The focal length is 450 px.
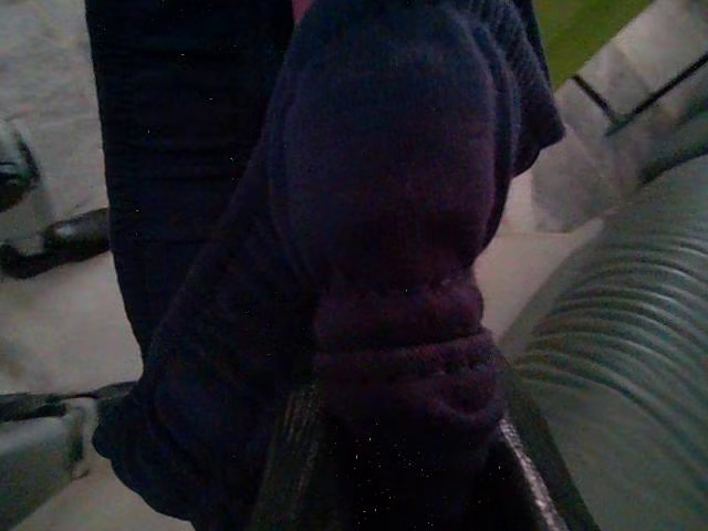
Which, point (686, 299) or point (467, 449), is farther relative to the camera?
point (686, 299)

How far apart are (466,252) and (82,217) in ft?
2.394

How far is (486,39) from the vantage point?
0.217 ft

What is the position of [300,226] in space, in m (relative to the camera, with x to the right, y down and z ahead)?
(-0.008, -0.005, 0.065)

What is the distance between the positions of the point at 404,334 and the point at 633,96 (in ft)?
3.965

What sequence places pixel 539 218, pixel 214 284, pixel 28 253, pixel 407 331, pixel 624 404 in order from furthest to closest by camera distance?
1. pixel 539 218
2. pixel 28 253
3. pixel 624 404
4. pixel 214 284
5. pixel 407 331

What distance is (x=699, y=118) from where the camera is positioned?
0.852 meters

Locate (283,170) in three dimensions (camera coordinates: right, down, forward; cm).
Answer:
(-1.1, -1.3, 6.9)

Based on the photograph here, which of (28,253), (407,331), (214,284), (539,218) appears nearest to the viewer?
(407,331)

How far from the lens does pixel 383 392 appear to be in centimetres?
5.8

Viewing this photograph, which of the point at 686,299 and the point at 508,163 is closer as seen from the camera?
the point at 508,163

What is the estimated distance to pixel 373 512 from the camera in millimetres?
61

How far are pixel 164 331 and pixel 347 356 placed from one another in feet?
0.190

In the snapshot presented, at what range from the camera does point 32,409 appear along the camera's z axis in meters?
0.422

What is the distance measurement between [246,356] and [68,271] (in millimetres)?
698

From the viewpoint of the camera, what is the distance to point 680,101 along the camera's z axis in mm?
1003

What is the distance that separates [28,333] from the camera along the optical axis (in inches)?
24.72

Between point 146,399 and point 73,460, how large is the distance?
0.405 metres

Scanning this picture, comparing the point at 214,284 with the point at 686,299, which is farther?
the point at 686,299

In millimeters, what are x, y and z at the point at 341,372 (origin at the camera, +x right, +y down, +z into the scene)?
(-2, 15, 61)

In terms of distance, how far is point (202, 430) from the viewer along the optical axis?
96 millimetres

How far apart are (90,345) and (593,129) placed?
1.047m

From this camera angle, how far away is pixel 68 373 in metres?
0.623
